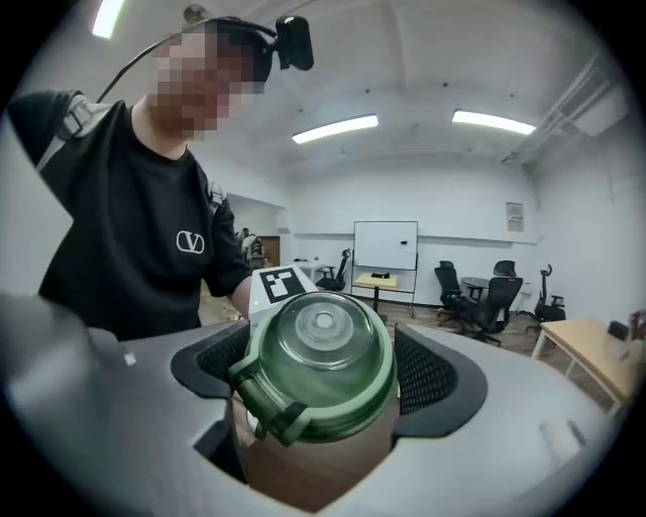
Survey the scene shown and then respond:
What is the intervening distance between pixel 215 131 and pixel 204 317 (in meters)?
3.279

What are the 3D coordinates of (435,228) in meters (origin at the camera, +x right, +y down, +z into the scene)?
(2.161, -0.432, 2.476)

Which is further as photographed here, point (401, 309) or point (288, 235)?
point (288, 235)

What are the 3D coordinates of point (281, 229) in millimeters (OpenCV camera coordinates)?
(-1069, -578, 3930)

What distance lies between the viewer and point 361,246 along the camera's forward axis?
3.009m

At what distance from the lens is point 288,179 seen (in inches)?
146.32

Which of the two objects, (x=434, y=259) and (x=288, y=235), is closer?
(x=434, y=259)

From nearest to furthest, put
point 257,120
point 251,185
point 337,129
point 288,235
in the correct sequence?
point 337,129 < point 257,120 < point 251,185 < point 288,235

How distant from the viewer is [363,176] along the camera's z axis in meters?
2.995

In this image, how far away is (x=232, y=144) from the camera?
2.319 m

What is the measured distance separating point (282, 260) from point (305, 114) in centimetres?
339.8

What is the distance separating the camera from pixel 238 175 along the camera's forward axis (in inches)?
100.66

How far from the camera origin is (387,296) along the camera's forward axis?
9.853ft

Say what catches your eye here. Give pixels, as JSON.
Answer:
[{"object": "green lid", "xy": [322, 377]}]

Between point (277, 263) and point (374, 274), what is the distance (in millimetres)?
2760

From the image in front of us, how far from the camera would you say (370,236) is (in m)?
2.915

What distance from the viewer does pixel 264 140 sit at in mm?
2721

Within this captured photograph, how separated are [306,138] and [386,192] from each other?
5.987 ft
